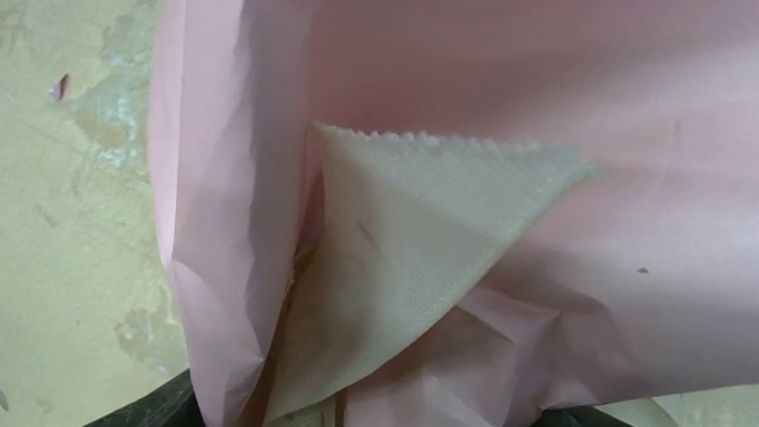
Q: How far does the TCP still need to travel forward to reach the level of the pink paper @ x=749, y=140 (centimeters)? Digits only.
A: 4.0
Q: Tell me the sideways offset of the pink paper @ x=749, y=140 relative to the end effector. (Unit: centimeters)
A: right 9.5
